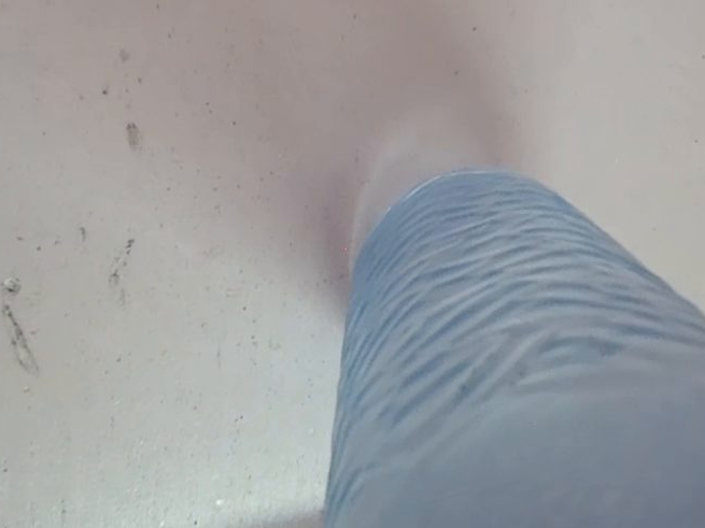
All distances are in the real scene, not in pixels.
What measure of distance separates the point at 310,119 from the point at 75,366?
0.273 feet

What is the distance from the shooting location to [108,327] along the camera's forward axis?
17.9cm

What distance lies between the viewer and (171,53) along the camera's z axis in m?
0.172

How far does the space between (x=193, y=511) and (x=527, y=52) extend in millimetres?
155

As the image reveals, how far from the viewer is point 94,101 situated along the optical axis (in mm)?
166

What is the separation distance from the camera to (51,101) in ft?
0.534

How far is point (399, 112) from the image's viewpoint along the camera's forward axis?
0.656 feet

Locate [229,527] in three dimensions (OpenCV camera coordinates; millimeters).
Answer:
(-35, 68, 204)

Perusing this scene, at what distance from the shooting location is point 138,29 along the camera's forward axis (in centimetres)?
16.7

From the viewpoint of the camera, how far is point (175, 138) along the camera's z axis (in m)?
0.176

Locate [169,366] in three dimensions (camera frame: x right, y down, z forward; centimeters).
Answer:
(-4.8, 2.4, 18.7)

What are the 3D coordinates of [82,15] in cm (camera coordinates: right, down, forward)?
(-6.3, -5.4, 16.2)

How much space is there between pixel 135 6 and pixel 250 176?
48 mm

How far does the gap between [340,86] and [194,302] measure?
0.066 metres

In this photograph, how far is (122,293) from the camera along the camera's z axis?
17.8cm

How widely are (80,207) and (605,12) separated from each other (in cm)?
16.3

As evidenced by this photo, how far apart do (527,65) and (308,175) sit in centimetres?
7.5

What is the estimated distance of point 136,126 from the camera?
0.172 metres
